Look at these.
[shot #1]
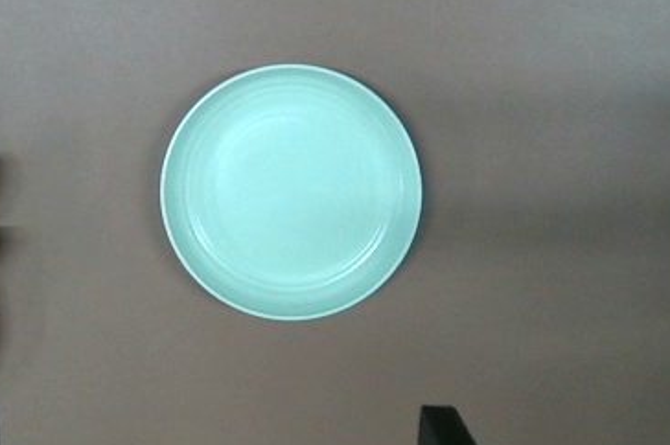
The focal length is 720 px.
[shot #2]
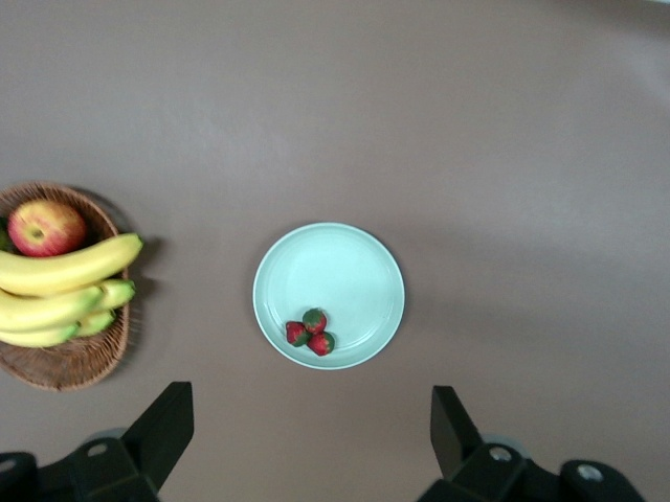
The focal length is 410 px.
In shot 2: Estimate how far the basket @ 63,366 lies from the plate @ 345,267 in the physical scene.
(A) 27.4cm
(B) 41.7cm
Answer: B
